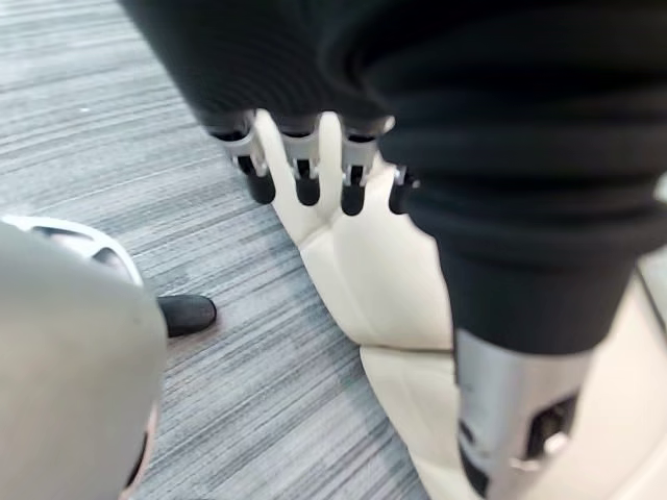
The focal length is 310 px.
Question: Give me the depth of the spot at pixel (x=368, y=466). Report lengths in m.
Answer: ~0.627 metres

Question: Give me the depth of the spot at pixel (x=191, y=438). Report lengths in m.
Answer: ~0.522 metres

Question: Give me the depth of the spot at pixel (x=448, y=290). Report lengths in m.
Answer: ~0.067 metres

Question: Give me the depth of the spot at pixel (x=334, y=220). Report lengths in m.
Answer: ~0.462 metres

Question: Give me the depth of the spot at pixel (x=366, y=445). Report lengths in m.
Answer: ~0.633 metres

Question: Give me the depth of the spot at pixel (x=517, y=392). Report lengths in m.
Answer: ~0.064 metres

